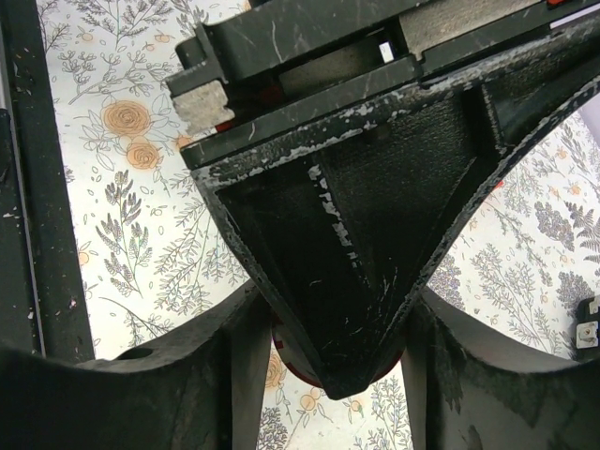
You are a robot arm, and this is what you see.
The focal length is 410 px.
Measured from the camera, pixel (439, 277) is 41.0 centimetres away.
From the viewpoint of this photo, pixel (201, 384) is 6.9 centimetres away.
In this image, the depth of pixel (442, 352) is roughly 7.8 centimetres.
The camera sees pixel (315, 259) at a depth of 10.1 centimetres.
The estimated depth of pixel (83, 91) from the camera is 38.2 centimetres.
Pixel (49, 284) appears at a camera distance of 31.4 centimetres.
